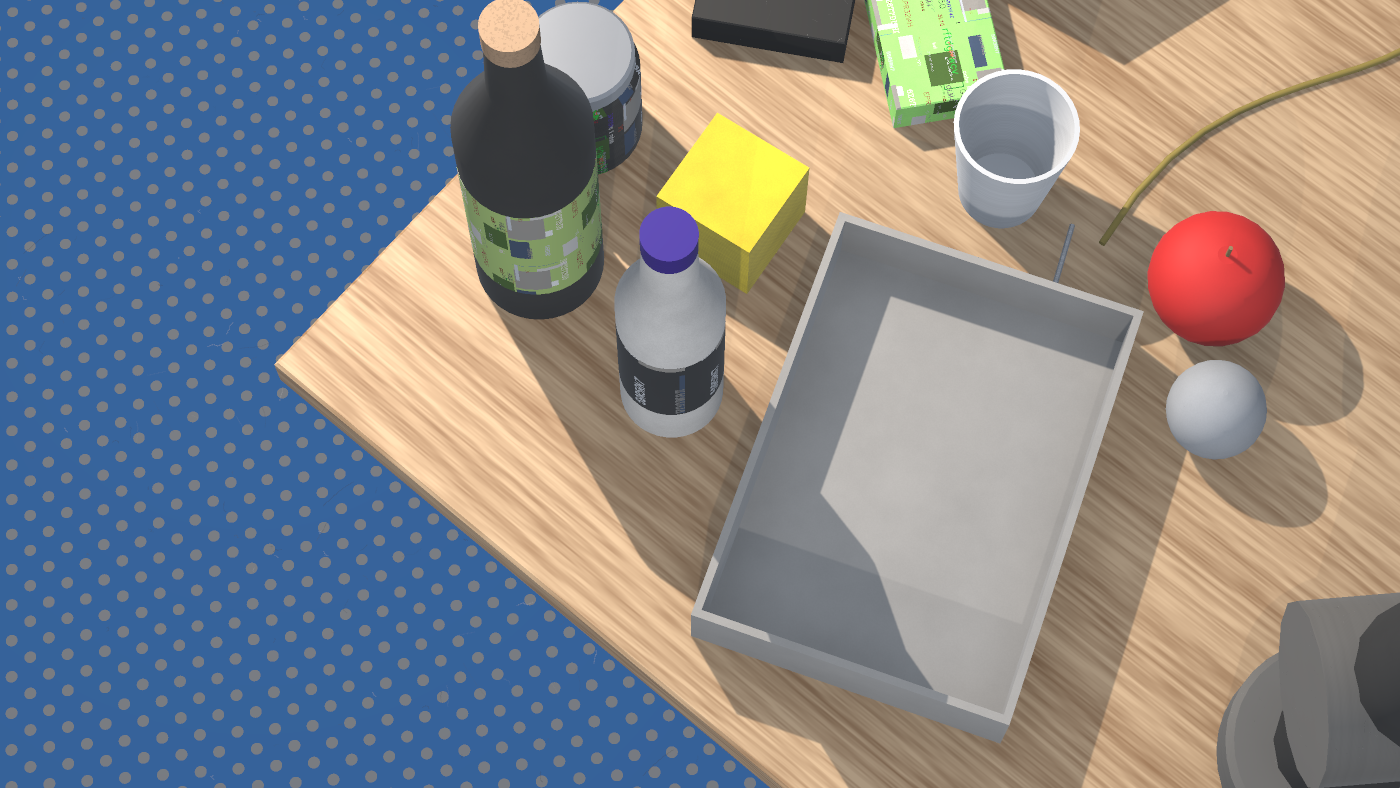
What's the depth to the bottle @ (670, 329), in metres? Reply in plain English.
The bottle @ (670, 329) appears at a camera distance of 1.44m.
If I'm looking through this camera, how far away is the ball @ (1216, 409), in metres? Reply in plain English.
Relative to the camera, the ball @ (1216, 409) sits at a depth of 1.53m.
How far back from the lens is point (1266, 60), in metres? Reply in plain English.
The distance from the camera to point (1266, 60) comes out to 1.67m.
